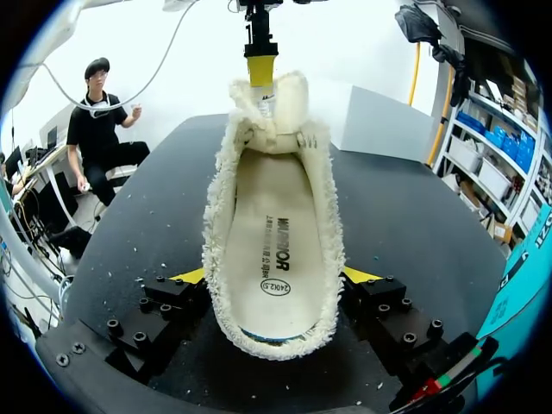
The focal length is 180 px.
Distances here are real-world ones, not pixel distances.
The vector from point x=217, y=236 to point x=258, y=296 has a length of forty-one millimetres.
Point x=374, y=72 appears at a camera distance of one thousand one hundred ten millimetres.
The straight-line distance between point x=268, y=298 and point x=395, y=137 is four hundred thirty-four millimetres.
A straight line from point x=133, y=249 to point x=374, y=72 would be one thousand eight hundred forty millimetres long.
Point x=217, y=236 lies at roughly ninety-three millimetres from the camera.
From the lens, point x=323, y=316 is about seventy-nine millimetres away.
